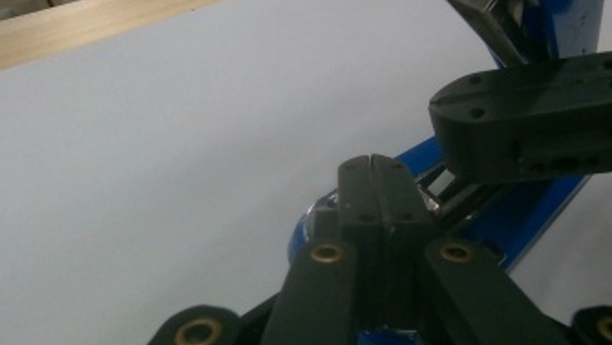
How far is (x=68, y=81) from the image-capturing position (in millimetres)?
197

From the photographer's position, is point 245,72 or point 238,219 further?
point 245,72

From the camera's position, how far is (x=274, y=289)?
128mm

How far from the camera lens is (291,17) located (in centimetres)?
24.0

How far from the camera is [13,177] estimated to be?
15.9 centimetres

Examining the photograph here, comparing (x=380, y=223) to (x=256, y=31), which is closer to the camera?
(x=380, y=223)

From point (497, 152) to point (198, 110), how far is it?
0.137m

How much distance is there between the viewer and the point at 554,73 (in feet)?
0.275

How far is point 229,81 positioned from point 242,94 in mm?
12

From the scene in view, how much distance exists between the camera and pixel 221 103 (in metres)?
0.188

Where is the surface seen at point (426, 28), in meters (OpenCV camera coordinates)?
(0.073, -0.088, 0.234)

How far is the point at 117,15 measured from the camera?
0.927ft

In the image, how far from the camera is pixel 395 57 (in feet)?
0.703

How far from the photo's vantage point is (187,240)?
141mm

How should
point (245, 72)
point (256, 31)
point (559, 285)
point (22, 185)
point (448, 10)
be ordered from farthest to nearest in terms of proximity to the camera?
point (448, 10) > point (256, 31) > point (245, 72) > point (22, 185) > point (559, 285)

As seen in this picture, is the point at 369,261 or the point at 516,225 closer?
the point at 369,261

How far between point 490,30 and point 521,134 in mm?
24

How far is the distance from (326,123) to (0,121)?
14.1 cm

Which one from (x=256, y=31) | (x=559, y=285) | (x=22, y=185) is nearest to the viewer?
(x=559, y=285)

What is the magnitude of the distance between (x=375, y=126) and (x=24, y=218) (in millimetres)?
140

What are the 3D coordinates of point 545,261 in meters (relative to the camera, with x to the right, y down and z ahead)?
(0.084, 0.031, 0.133)

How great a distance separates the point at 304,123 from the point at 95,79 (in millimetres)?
106

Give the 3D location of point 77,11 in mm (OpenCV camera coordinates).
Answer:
(-160, -113, 286)
